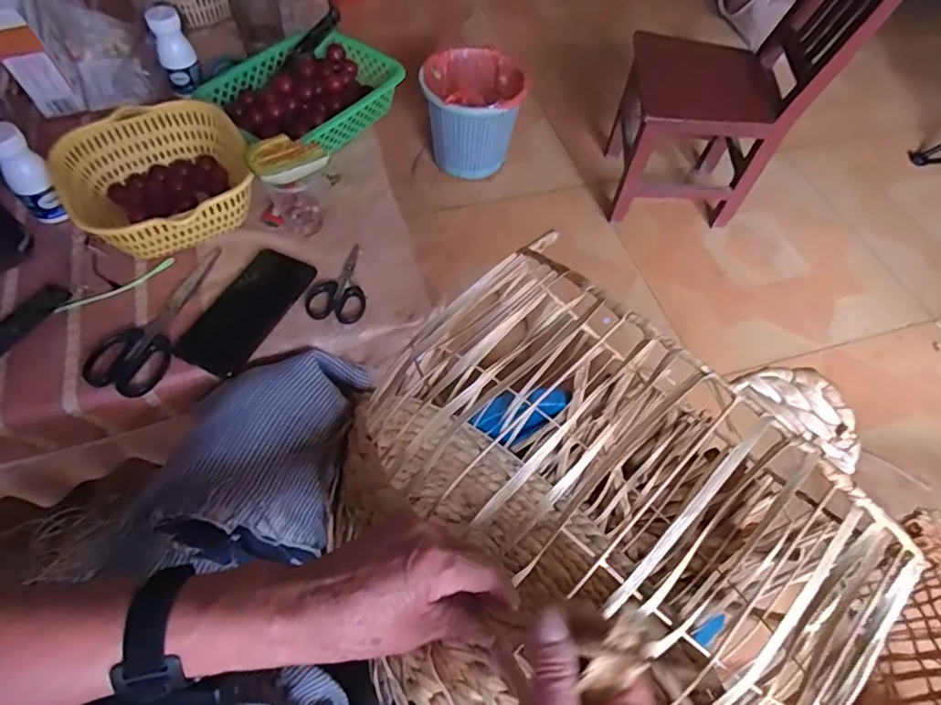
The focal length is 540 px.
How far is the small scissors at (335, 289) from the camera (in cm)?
63.8
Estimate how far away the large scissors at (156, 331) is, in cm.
59.3
